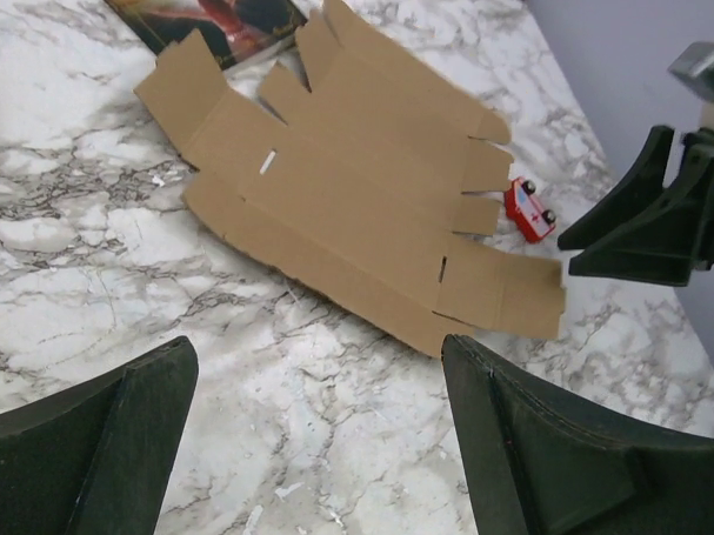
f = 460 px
Stitching this image onto the right end of a panorama, would the book sit nearer the stitch line than the far edge? Answer: yes
In the camera image, if the gripper moves a little to the right, is it moving toward or away from the book? Answer: away from
